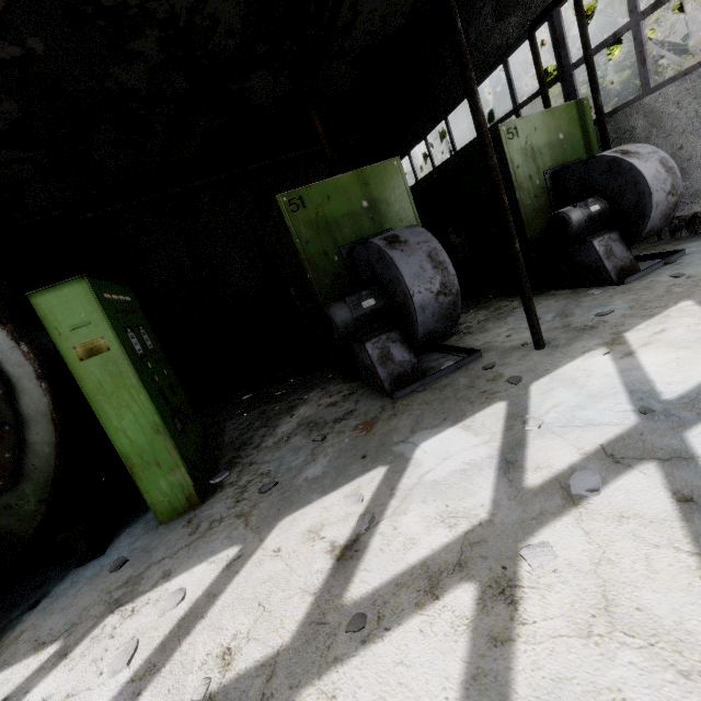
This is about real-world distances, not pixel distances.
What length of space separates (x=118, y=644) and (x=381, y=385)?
326cm

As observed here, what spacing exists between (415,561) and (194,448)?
2961mm

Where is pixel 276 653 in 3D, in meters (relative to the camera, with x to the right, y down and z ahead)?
(-0.38, 1.55, 1.80)

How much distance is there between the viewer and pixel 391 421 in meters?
3.82

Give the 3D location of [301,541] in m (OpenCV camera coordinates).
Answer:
(-0.35, 1.38, 2.52)

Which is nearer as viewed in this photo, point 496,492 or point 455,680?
point 455,680

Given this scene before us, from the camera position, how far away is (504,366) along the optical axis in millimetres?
4078

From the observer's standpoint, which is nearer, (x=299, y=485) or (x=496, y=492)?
(x=496, y=492)

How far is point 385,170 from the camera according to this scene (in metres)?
5.36

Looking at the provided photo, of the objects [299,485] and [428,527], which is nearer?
[428,527]

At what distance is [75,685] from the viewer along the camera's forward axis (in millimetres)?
2072

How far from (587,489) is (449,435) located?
3.99 ft

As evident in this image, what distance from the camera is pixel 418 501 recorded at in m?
2.47

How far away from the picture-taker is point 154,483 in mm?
3467

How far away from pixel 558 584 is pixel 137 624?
8.54 ft

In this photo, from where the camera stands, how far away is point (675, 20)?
11.0m

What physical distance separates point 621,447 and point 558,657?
141cm

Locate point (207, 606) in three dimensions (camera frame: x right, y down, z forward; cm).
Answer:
(-93, 166, 227)

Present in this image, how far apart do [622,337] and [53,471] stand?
225 inches

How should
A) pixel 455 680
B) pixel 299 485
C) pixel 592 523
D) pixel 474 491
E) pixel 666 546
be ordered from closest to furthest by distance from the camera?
1. pixel 455 680
2. pixel 666 546
3. pixel 592 523
4. pixel 474 491
5. pixel 299 485

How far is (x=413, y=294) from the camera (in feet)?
13.3

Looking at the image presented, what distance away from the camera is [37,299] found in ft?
9.97

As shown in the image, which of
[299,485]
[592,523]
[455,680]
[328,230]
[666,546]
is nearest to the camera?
[455,680]
